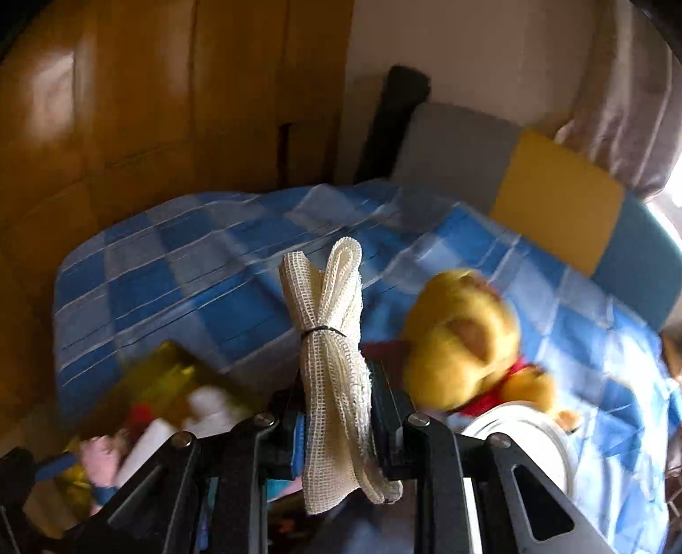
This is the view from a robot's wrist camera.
How far back from the lens is the spot at x=391, y=498? Measure in metres.
Answer:
Approx. 0.066 meters
Estimate the real-world distance between the spot at x=269, y=169 and the spot at x=391, y=498. Measure in metres.
Answer:
Approx. 1.186 meters
Quick one: depth of the spot at x=373, y=520? Measure in metres.
Answer:
Approx. 0.196 meters
The spot at x=170, y=310 or the spot at x=433, y=263: which one is nearer the camera?
Answer:
The spot at x=170, y=310
Which one is more in the foreground, the spot at x=512, y=435 or the spot at x=234, y=165?
Answer:
The spot at x=512, y=435
what is distance of the spot at x=269, y=169 to the camera
Measure in metres.
Answer:
Approx. 1.076 meters
